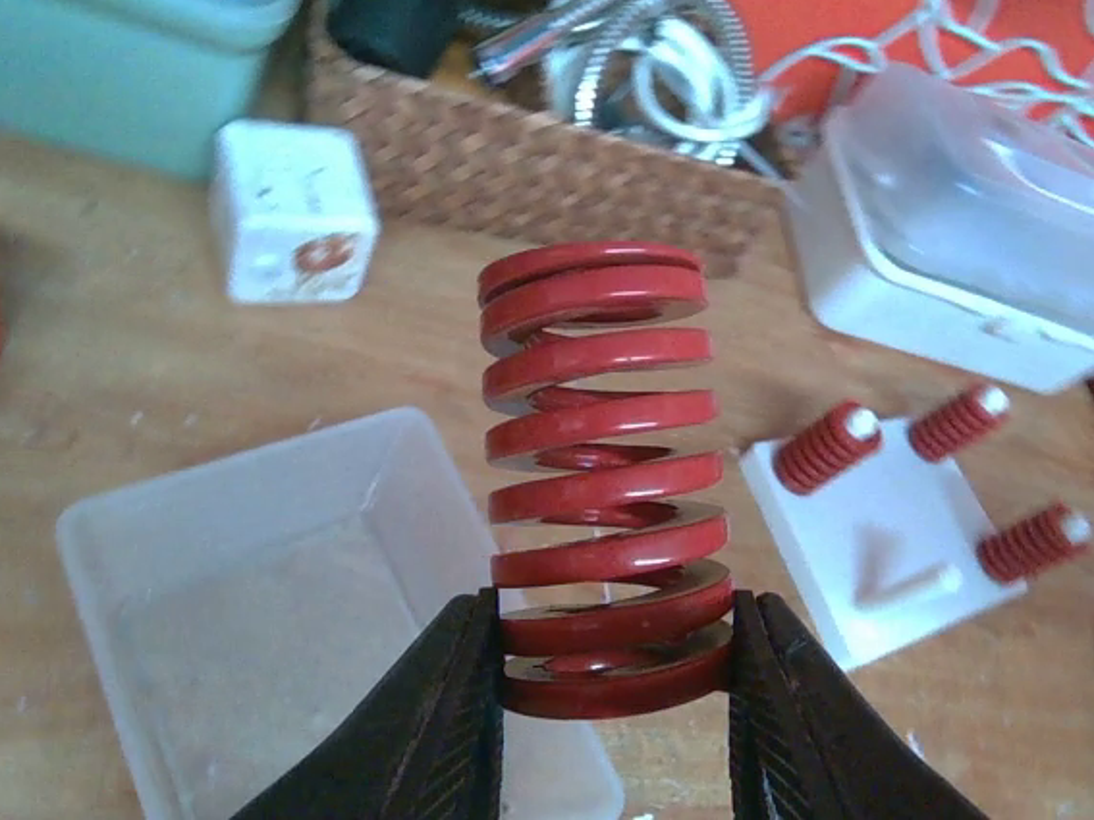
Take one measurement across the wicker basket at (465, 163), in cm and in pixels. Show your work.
Real span ≈ 25.5 cm
Opposite edges: (309, 80), (734, 269)
Span in the image = √((734 − 309)² + (269 − 80)²) = 465 px
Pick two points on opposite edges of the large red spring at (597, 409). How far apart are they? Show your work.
Real span ≈ 4.9 cm
Opposite edges: (583, 245), (623, 714)
Span in the image = √((623 − 583)² + (714 − 245)²) = 471 px
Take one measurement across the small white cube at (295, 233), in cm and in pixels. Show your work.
Real span ≈ 7.6 cm
Opposite edges: (295, 124), (295, 301)
Span in the image = 301 − 124 = 177 px
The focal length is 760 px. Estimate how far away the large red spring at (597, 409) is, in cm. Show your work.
Distance from the camera = focal length × real span ÷ span in the image = 760 × 4.9 ÷ 471 = 7.9 cm
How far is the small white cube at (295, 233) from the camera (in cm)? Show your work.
Distance from the camera = focal length × real span ÷ span in the image = 760 × 7.6 ÷ 177 = 32.6 cm
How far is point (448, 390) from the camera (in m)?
0.355
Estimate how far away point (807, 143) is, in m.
0.569
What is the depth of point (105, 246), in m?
0.316
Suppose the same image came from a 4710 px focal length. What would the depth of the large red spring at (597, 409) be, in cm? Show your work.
Distance from the camera = focal length × real span ÷ span in the image = 4710 × 4.9 ÷ 471 = 49.0 cm
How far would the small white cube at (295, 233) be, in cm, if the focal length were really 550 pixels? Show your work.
Distance from the camera = focal length × real span ÷ span in the image = 550 × 7.6 ÷ 177 = 23.6 cm
